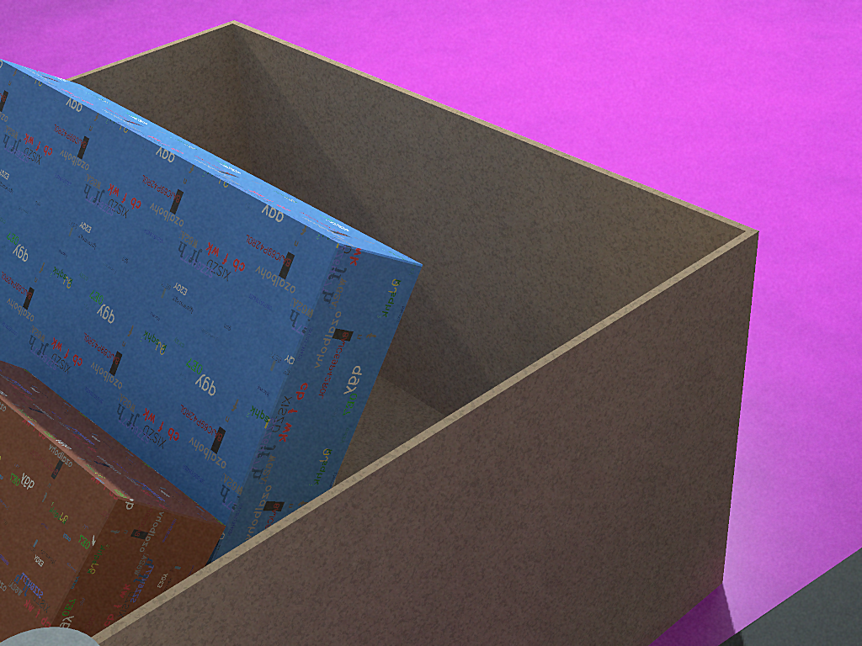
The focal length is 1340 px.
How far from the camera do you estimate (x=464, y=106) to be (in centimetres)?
125.0

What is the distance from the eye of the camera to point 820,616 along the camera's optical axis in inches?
27.03

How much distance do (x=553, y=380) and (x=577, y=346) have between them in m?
0.017

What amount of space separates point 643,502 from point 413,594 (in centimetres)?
15.0

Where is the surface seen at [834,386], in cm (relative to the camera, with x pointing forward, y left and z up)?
(86.6, -26.1, -4.1)

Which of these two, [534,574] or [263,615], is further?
[534,574]

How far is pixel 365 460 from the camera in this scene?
821 millimetres

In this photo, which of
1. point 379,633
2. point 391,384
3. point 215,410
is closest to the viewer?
point 379,633

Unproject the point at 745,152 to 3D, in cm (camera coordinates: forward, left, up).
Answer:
(114.5, -26.9, 14.6)

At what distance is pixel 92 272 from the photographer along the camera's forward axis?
641 millimetres

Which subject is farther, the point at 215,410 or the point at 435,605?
the point at 215,410

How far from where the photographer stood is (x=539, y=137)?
118.8 centimetres

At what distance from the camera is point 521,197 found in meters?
0.710

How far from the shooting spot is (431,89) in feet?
4.215

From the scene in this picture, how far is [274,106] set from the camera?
853 mm

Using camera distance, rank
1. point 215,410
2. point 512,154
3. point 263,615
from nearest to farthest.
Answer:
point 263,615 → point 215,410 → point 512,154

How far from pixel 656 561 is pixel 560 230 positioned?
0.576 ft

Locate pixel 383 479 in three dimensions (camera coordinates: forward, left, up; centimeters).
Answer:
(48.2, 1.7, -5.6)

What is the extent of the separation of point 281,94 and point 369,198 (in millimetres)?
92

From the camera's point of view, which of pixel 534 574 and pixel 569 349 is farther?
pixel 534 574

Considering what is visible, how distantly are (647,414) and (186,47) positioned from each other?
0.402 metres

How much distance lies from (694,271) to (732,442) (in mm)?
127

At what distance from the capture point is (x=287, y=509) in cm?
58.4
